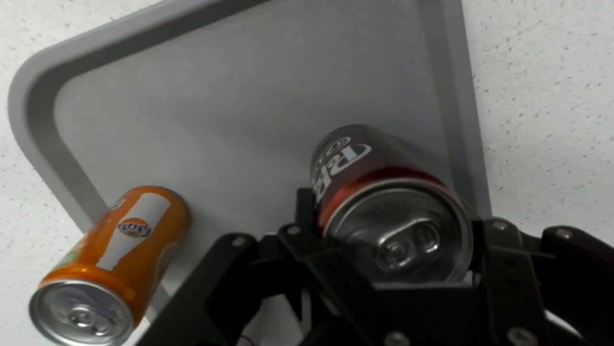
**Question:** How far back from the lens is the surface at (x=512, y=141)?
**Answer:** 268 millimetres or so.

**Question:** How much is the distance from the surface at (x=303, y=39) to the surface at (x=77, y=144)?
**Answer:** ~182 millimetres

**Question:** Need depth of the surface at (x=30, y=152) from the camera.
**Answer:** Roughly 243 millimetres from the viewpoint.

